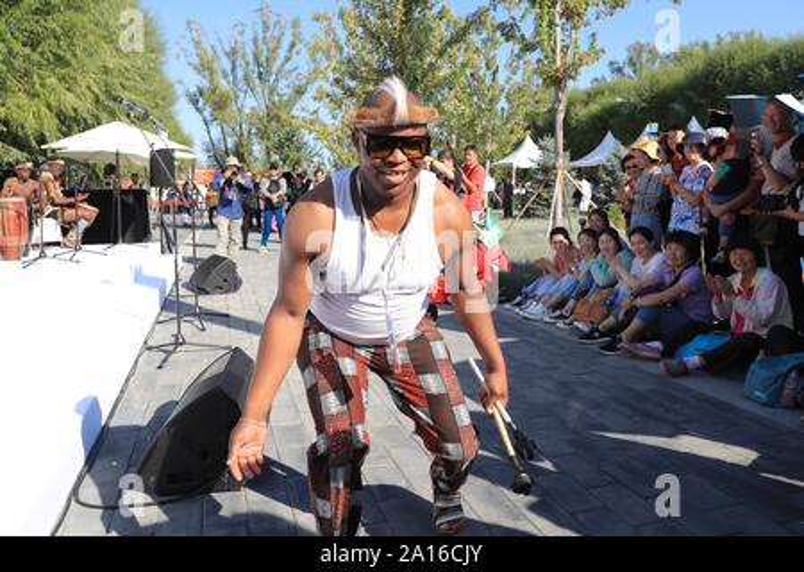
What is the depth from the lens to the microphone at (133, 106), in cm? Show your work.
Opposite edges: (113, 96), (149, 118)
Physical span across the line of sight: about 35.4 cm
Span in the image = sqrt((149 - 113)^2 + (118 - 96)^2) = 42 px
Focal length: about 680 px
Depth = focal length * physical span / span in the image = 680 * 35.4 / 42 = 573.1 cm
